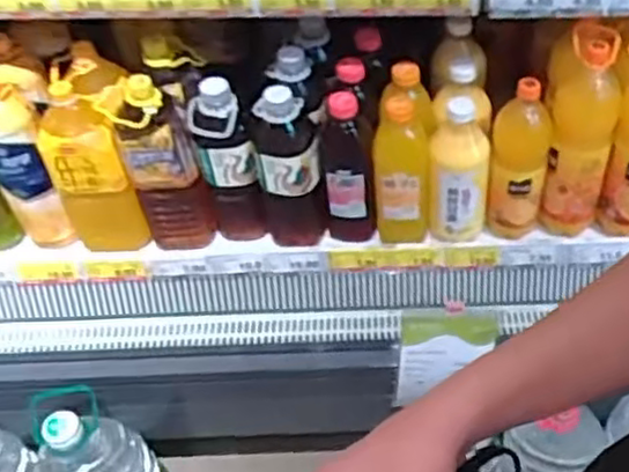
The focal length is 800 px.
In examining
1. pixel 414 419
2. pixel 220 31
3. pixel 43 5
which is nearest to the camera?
pixel 414 419

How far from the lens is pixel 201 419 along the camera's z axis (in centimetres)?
143.1

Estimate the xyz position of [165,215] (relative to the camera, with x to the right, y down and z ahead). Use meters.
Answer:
(-0.234, -0.031, 1.348)

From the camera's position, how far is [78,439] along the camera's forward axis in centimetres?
127.0

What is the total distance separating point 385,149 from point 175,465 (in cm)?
77.3

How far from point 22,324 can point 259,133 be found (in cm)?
51.5

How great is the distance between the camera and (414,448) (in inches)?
17.61

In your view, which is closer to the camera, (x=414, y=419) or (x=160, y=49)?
(x=414, y=419)

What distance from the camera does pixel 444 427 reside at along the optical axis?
445 millimetres

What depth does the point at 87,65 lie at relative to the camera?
4.237 ft

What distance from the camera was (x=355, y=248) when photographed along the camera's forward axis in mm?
1362

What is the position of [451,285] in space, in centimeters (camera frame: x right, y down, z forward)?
(23.6, 8.5, 135.5)

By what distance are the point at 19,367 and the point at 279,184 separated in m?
0.516

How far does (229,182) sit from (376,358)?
0.363 meters

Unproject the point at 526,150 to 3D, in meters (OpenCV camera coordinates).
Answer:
(0.329, -0.132, 1.213)

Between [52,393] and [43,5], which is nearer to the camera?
[43,5]

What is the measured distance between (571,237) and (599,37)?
0.356 meters

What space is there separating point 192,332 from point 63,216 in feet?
0.907

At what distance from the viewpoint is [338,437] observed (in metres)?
1.495

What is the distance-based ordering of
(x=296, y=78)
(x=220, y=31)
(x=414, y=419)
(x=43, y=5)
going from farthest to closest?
1. (x=220, y=31)
2. (x=296, y=78)
3. (x=43, y=5)
4. (x=414, y=419)

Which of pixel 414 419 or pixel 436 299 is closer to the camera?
pixel 414 419

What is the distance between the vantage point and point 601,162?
1214 millimetres

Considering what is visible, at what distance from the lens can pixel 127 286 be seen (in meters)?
1.399
